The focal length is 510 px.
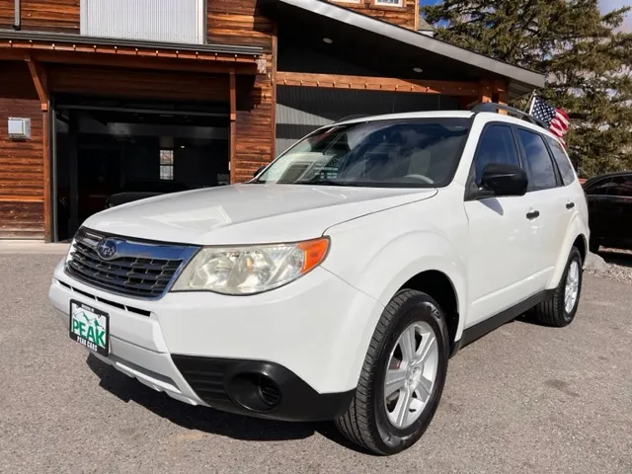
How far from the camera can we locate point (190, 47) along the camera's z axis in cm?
823

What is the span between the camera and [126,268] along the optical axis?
223cm

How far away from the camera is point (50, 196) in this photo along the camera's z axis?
367 inches

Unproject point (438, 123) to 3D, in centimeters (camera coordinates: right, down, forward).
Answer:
(81, -74, 336)

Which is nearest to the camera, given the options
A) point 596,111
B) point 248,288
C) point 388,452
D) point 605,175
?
point 248,288

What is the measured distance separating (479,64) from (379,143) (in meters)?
6.87

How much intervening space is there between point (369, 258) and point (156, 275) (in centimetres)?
90

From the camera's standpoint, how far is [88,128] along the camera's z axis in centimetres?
1262

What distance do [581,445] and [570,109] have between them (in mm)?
24576

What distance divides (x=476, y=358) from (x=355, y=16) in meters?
6.95

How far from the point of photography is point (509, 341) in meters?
4.27

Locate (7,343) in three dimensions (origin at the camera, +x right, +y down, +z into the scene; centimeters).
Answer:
(-236, 81, 391)

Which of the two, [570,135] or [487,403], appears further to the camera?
[570,135]

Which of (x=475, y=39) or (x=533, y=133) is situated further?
(x=475, y=39)

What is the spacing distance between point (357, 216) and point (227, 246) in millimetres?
604

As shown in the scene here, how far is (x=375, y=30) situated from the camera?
8.94 m

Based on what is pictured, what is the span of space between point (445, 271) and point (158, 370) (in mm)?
1461

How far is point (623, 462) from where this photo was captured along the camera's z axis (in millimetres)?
2484

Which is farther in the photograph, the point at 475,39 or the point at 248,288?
the point at 475,39

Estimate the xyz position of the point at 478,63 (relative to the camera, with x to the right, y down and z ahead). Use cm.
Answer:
(295, -314, 927)

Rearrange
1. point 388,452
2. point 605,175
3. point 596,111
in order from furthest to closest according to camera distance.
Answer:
point 596,111
point 605,175
point 388,452

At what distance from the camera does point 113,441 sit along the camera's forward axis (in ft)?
8.30

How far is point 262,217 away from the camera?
222 centimetres
